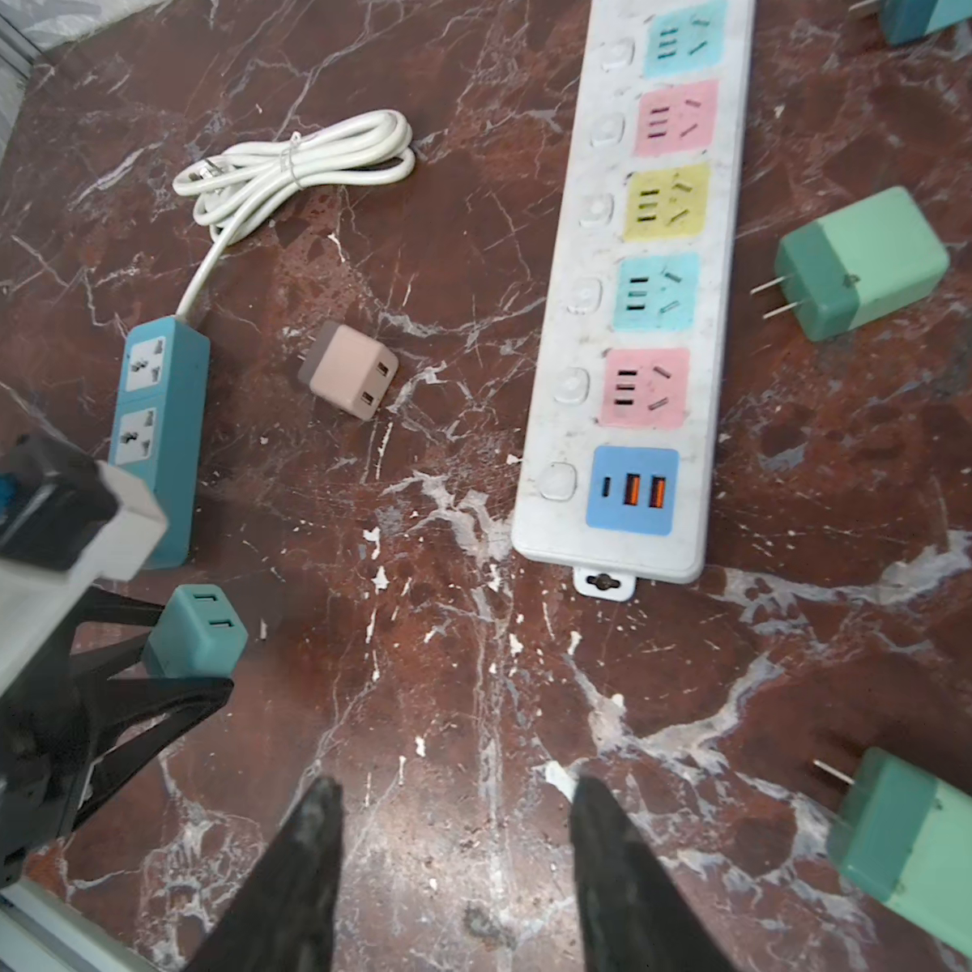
### If the blue power strip located at column 164, row 369 and the white power strip located at column 612, row 500 were towed in a line straight toward the camera, would the blue power strip located at column 164, row 369 be in front? Format: JSON
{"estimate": "no"}

### If a function returns true when its first argument is farther from the camera, does `check(the green plug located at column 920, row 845, the blue power strip located at column 164, row 369)` return true? Format: JSON
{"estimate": "no"}

### After releasing the blue power strip located at column 164, row 369, which way in the camera image should the wrist move to get to the green plug, right or left? Format: JSON
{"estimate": "right"}

### To correct an aim that landed on the white power strip located at column 612, row 500 when the green plug was the target, which way in the image should it move, left or right? Format: JSON
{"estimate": "right"}

### Reading the photo row by row from the top, which of the blue power strip located at column 164, row 369 or the green plug would you reach first? Format: JSON
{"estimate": "the blue power strip"}

### Is it accurate to tell a viewer of this photo that the blue power strip located at column 164, row 369 sits on the left side of the white power strip located at column 612, row 500? Format: JSON
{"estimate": "yes"}

